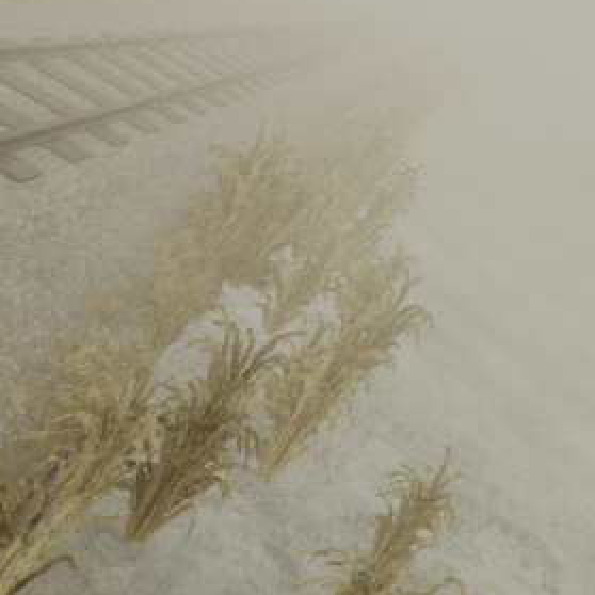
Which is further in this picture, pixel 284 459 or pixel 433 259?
pixel 433 259

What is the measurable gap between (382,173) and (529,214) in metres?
12.1

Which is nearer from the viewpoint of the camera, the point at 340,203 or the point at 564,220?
the point at 340,203

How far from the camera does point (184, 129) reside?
11.1m

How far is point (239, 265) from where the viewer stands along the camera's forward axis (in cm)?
931

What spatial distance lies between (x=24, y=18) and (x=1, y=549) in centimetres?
1063

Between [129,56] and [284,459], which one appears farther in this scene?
[129,56]

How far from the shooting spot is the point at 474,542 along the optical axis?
767 centimetres

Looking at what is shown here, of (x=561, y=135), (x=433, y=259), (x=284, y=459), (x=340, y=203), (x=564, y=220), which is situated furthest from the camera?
(x=561, y=135)

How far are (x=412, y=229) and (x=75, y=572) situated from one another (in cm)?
1161

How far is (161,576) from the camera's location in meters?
5.70

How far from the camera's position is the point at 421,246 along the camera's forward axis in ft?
49.2

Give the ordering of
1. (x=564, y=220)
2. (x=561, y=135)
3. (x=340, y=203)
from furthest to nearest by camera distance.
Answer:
1. (x=561, y=135)
2. (x=564, y=220)
3. (x=340, y=203)

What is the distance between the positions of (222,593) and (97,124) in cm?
619

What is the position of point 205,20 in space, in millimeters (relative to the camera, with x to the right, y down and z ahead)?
(-2490, -7877, 19184)

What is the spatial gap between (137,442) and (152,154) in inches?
223

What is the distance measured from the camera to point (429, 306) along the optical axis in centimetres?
1245

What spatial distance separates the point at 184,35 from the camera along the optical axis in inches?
589

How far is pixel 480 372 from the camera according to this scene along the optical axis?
1123 cm

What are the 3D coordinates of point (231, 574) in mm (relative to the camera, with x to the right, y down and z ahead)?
(-449, 2158, 5983)

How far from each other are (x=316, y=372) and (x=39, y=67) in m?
6.57

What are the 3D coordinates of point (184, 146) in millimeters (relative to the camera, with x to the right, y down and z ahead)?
(-1640, -2364, 10686)
